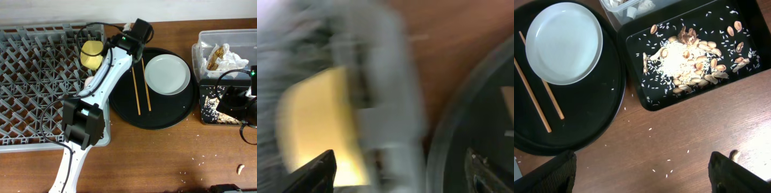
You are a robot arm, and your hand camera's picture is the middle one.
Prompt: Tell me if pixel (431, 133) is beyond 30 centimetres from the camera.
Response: no

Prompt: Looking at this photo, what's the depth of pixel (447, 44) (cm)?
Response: 17.8

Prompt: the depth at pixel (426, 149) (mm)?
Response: 188

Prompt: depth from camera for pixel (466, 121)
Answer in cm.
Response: 17.0

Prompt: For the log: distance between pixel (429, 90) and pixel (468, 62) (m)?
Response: 0.049

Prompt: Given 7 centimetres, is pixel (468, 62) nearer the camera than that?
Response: no

